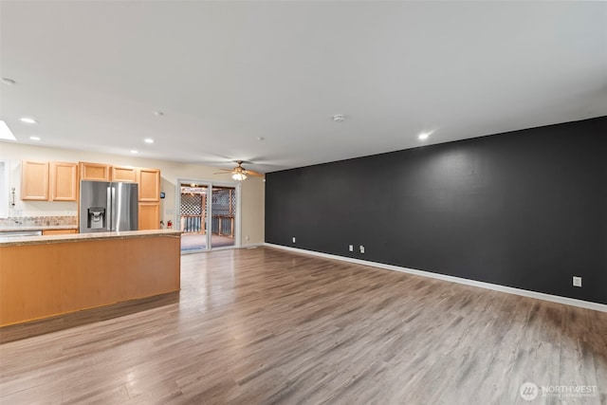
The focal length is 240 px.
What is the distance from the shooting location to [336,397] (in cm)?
169

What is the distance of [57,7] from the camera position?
146 cm

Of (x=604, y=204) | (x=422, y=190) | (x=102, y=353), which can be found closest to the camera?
(x=102, y=353)

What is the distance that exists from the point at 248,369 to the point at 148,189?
5155 mm

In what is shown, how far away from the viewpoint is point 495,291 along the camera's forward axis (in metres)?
3.85

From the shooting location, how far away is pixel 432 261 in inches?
183

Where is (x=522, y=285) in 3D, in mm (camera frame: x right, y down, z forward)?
(3333, 1272, 3701)

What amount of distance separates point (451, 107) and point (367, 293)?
2.80 m

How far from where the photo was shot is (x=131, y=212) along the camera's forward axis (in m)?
5.24

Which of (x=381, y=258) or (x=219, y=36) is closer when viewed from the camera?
(x=219, y=36)

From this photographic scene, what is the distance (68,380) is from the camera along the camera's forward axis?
1810 mm

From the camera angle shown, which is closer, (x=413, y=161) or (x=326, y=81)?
(x=326, y=81)

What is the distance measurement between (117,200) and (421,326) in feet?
19.4

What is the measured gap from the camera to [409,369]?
1995mm

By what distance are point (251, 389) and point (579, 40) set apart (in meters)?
3.46

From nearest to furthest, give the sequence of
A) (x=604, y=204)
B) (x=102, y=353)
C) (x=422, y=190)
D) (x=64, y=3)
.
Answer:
(x=64, y=3) → (x=102, y=353) → (x=604, y=204) → (x=422, y=190)

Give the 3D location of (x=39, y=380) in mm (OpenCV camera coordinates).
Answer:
(-1969, 1329, 1810)

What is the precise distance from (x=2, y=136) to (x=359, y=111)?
6001 mm

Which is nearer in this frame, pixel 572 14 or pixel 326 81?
pixel 572 14

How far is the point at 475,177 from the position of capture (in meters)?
4.18

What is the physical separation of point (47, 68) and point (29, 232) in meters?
3.69

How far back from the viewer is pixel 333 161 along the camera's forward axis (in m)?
6.42

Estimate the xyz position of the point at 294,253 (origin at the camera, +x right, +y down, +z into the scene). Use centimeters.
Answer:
(-26, 148, 701)
